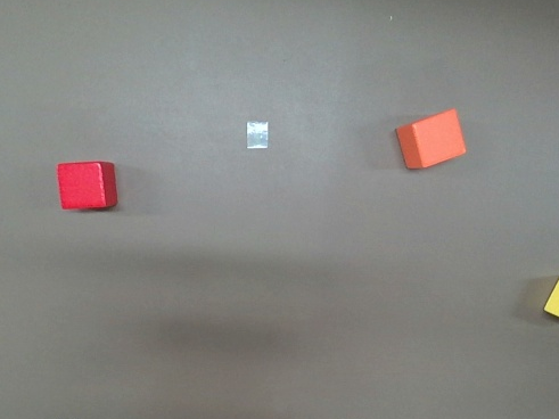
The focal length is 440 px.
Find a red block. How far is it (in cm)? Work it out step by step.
Position in the image: (85, 181)
Opposite edges: (59, 187), (115, 183)
Apparent span = √((115 - 59)² + (187 - 183)²) = 56 px
Physical span ≈ 5.9 cm
Depth = focal length · physical span / apparent span = 440 · 5.9 / 56 = 46.4 cm
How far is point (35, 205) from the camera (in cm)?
52.5
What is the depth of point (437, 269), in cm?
54.7
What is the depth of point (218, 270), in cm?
54.3
